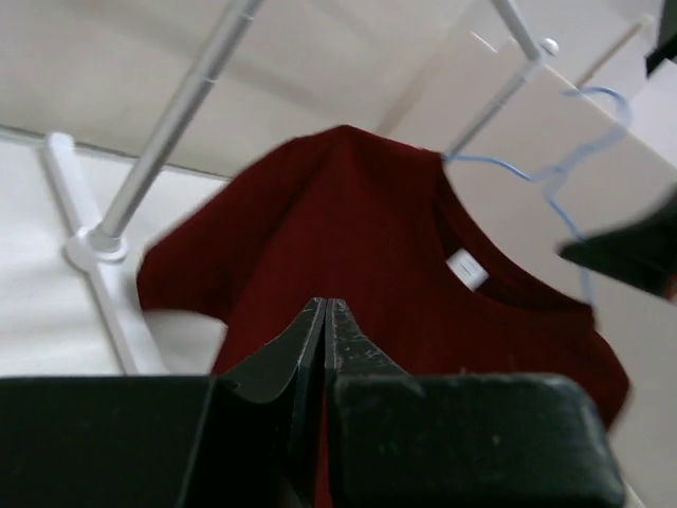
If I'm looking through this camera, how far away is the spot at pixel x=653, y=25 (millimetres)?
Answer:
1379 millimetres
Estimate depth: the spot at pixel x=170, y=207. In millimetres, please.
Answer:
617 millimetres
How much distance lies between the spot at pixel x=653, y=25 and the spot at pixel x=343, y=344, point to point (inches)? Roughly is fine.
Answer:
72 inches
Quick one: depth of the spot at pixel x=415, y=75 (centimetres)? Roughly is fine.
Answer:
90 centimetres
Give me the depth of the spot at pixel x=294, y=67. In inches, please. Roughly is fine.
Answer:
28 inches
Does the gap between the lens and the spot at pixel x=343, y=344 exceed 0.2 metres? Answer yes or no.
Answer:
No
